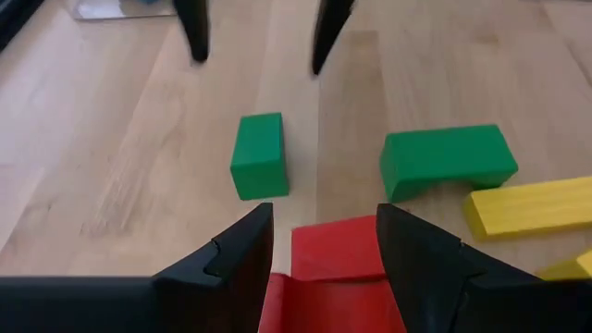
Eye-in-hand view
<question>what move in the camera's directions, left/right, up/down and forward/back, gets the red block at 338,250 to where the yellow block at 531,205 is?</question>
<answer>right: 10.0 cm, up: 2.2 cm and forward: 0.2 cm</answer>
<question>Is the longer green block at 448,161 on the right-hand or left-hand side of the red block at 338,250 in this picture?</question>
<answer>right</answer>
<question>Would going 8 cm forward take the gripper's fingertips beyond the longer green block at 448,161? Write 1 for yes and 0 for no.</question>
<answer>1</answer>
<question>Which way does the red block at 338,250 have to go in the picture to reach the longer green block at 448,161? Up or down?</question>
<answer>up</answer>
